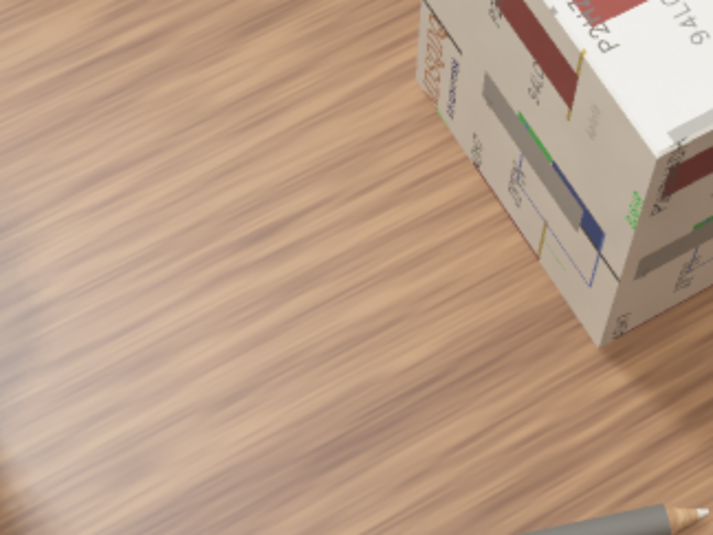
3D dist point (x=342, y=205) to point (x=454, y=64): 4.8 centimeters
point (x=357, y=115) distance from lens: 51.3 centimeters
sensor-to-box near (x=599, y=58) distance: 40.5 centimeters
